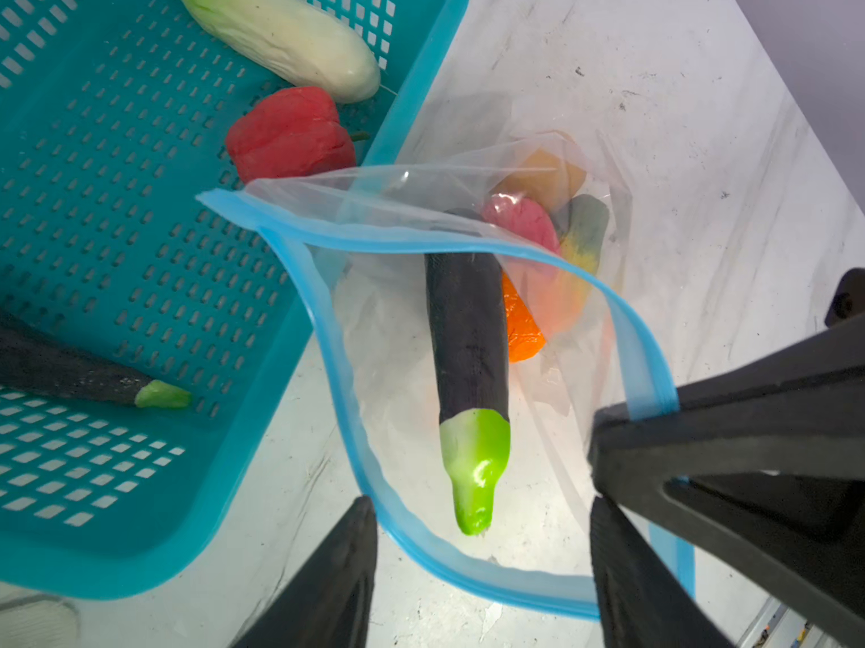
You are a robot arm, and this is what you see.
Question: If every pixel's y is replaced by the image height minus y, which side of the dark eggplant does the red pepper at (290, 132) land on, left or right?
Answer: left

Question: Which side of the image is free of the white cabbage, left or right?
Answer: right

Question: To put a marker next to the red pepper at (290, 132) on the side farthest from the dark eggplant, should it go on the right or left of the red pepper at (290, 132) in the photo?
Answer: left

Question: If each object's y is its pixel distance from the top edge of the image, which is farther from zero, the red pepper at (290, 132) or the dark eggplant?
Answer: the dark eggplant

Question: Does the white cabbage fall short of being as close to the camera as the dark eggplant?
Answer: yes

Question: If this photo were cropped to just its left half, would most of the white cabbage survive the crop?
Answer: yes

